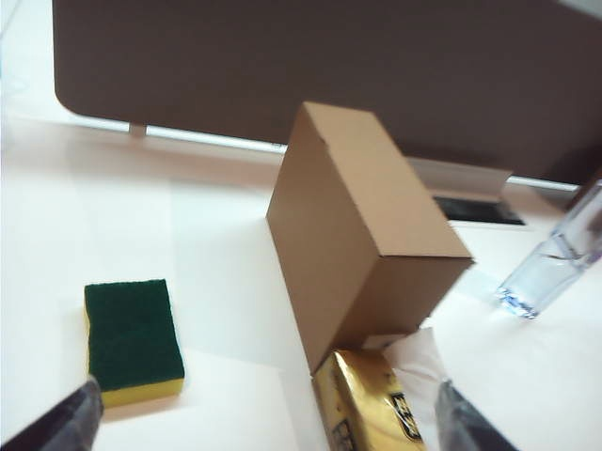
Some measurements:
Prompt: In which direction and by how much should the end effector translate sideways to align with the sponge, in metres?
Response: left: 0.138 m

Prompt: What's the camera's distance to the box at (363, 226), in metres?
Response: 0.337 m

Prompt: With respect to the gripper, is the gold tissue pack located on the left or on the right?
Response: right

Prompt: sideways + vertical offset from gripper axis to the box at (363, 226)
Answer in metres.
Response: right: 0.050 m / down: 0.084 m

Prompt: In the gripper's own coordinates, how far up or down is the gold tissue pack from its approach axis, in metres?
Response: down: 0.217 m

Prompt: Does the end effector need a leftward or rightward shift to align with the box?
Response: right

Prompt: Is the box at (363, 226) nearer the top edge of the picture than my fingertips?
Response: yes

